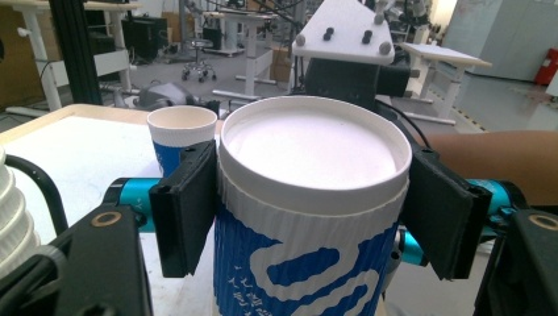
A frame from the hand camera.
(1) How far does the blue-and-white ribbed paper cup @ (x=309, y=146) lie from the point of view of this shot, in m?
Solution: around 0.090 m
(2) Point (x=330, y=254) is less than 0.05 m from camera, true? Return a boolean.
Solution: false
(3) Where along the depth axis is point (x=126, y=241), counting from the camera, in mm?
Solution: around 59 mm
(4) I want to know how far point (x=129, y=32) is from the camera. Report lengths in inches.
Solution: around 136.2 in
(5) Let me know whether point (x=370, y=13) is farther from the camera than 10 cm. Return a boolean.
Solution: true
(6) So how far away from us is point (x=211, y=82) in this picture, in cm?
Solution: around 324.0 cm
